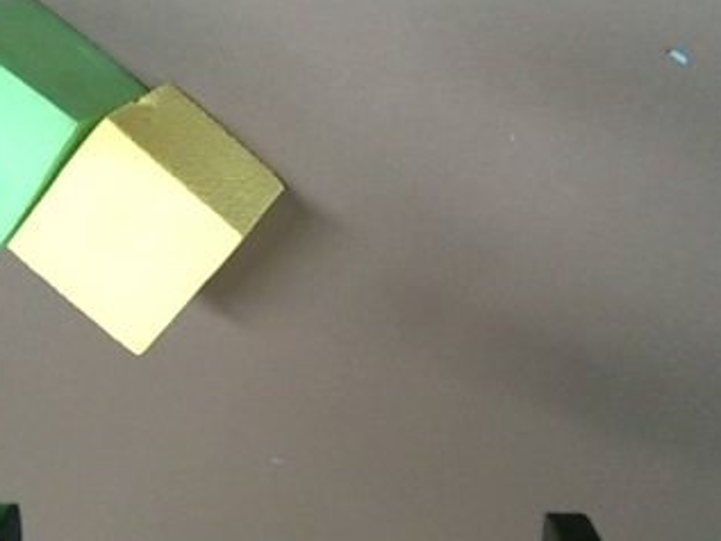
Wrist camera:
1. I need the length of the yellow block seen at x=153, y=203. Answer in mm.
Maybe 82 mm.
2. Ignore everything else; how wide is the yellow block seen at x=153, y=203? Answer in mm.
Best guess: 58 mm.
